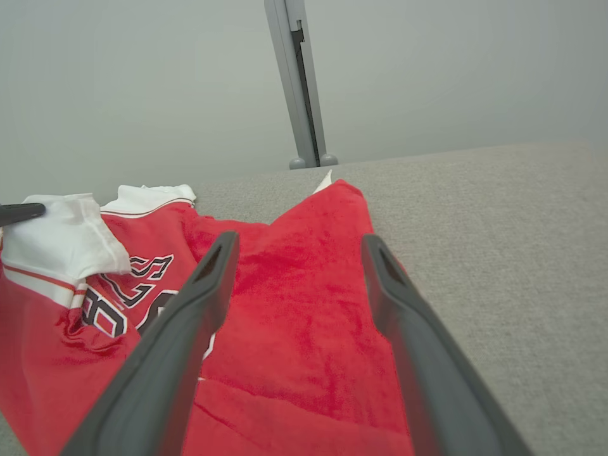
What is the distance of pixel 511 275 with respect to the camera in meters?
0.20

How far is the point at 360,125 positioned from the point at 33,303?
56.9 centimetres

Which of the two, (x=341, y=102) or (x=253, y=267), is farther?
(x=341, y=102)

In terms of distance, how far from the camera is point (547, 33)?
476 mm

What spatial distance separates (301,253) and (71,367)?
0.18 m

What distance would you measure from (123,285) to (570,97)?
737 mm

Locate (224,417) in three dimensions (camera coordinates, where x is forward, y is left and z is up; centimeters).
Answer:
(15.6, 4.0, -9.6)

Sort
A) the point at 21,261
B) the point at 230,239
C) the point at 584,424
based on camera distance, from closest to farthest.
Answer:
1. the point at 230,239
2. the point at 584,424
3. the point at 21,261

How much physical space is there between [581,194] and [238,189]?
344 mm

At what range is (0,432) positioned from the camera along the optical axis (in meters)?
0.18

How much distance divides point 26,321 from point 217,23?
54.0 cm

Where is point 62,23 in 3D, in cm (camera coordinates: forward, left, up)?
(56.8, 46.9, 39.7)

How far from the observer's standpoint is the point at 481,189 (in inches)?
11.31

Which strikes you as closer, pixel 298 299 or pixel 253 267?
pixel 298 299

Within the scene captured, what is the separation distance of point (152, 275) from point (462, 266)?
0.24m

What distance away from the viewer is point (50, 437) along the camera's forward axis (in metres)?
0.17

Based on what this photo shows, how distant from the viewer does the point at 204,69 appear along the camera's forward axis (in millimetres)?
592

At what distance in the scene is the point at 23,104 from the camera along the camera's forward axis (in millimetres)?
684

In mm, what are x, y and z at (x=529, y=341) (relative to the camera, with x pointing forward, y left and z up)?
(169, -126, -63)

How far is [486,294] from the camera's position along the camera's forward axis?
0.20 metres

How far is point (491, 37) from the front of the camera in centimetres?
49.4

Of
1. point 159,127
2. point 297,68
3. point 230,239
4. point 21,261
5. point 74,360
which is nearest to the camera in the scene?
point 230,239
